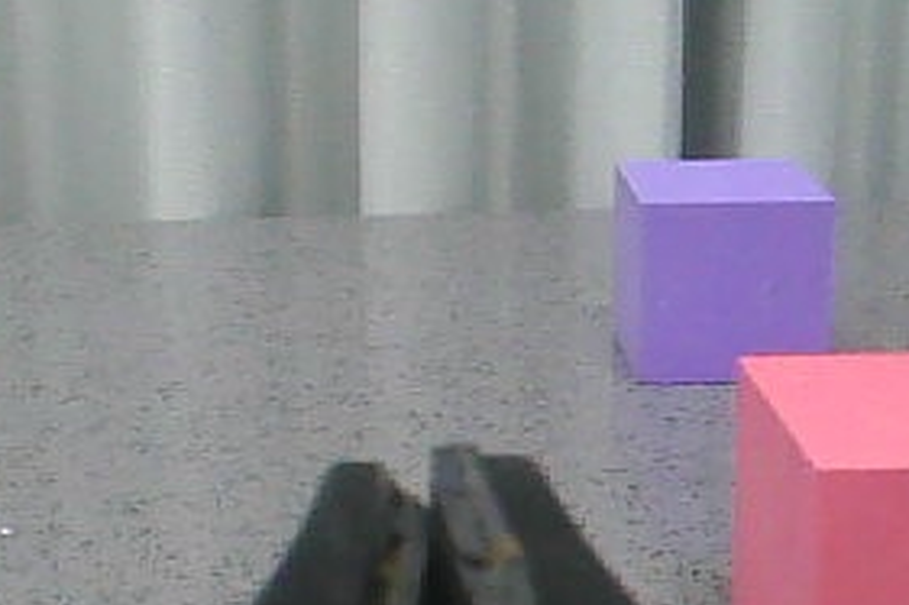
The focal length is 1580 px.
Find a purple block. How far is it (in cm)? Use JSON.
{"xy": [719, 241], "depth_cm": 49.1}
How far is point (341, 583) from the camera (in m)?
0.091
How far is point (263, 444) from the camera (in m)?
0.461
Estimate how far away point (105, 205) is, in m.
0.728
